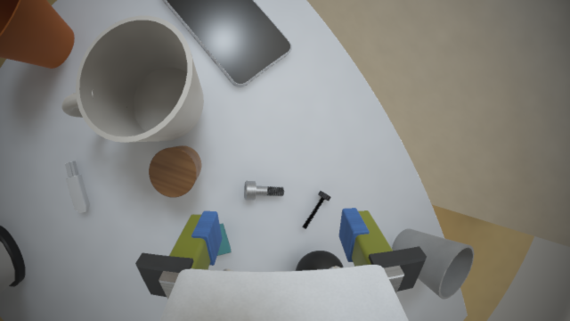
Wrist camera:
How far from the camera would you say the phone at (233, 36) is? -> About 21 centimeters.
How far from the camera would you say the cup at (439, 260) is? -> About 21 centimeters.
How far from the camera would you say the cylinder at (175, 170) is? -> About 17 centimeters.
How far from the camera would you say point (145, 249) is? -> About 21 centimeters.
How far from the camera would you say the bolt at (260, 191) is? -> About 23 centimeters.
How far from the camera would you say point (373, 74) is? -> About 72 centimeters.
